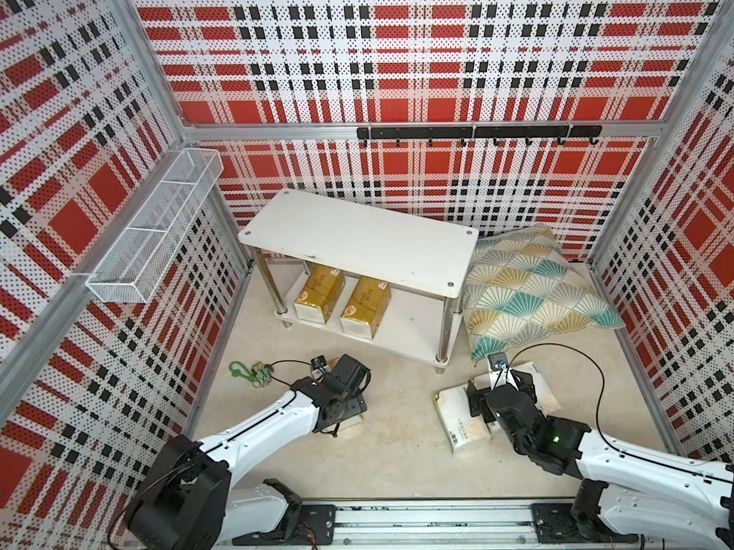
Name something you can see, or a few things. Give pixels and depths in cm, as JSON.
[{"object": "green figure keychain", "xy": [260, 375], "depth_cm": 95.3}]
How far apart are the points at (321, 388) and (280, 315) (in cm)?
44.6
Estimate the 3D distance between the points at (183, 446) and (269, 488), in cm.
26.7
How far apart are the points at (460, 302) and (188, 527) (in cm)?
73.3
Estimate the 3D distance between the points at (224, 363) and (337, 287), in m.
0.365
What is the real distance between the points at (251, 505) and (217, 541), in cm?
10.0
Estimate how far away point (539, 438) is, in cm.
61.7
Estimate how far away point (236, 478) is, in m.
0.454
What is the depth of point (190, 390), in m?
0.971
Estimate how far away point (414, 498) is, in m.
0.793
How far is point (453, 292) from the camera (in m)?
0.707
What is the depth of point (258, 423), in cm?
51.3
